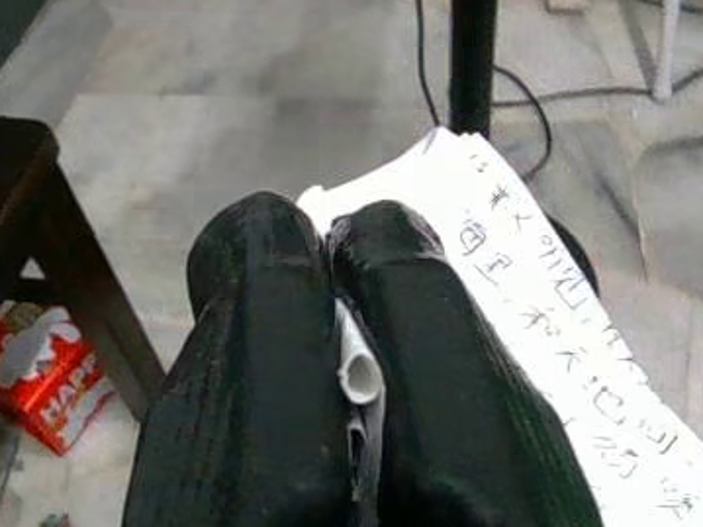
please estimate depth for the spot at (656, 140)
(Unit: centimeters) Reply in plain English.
The camera sees the spot at (656, 140) at a depth of 107.5 centimeters.

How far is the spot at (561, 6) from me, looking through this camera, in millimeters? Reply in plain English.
The distance from the camera to the spot at (561, 6) is 1232 millimeters.

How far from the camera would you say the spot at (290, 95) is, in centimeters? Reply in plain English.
Measured from the camera, the spot at (290, 95) is 116.6 centimeters away.

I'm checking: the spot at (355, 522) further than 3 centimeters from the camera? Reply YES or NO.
YES

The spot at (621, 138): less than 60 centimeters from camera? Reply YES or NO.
NO

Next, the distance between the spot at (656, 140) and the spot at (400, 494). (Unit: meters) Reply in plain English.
The real-world distance between the spot at (656, 140) and the spot at (400, 494) is approximately 1.101 meters.

